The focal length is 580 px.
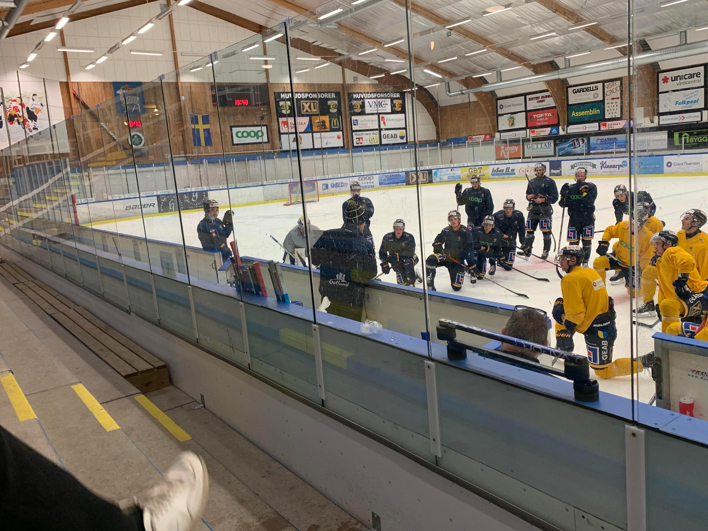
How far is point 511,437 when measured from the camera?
2.39m

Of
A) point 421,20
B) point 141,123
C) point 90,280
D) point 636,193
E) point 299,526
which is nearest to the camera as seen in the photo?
point 636,193

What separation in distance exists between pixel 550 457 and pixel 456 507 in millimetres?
653

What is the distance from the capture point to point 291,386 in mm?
3929

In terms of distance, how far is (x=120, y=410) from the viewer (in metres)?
5.09

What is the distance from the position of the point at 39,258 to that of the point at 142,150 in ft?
22.0

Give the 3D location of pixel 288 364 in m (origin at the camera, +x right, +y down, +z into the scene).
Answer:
(-0.44, 0.67, 3.94)

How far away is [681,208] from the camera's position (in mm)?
2325

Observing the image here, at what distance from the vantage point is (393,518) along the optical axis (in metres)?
3.11

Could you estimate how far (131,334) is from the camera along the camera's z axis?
6.97 m

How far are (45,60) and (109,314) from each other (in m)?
18.0

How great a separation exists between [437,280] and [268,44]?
5.81 feet

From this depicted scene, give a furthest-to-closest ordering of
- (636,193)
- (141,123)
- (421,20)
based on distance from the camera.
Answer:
(141,123), (421,20), (636,193)

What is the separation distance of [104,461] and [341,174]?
8.71ft

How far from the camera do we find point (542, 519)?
2.30m

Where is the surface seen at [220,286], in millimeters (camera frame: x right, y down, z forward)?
(-1103, 170, 4823)

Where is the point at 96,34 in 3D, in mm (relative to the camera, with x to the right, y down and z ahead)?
(-9676, -8688, 21837)

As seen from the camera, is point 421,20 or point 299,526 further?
point 299,526

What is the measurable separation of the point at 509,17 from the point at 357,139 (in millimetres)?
977

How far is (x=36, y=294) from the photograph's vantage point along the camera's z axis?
9.82 m

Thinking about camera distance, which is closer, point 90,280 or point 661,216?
point 661,216

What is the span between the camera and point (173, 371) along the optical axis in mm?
5900

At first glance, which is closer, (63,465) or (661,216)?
(661,216)
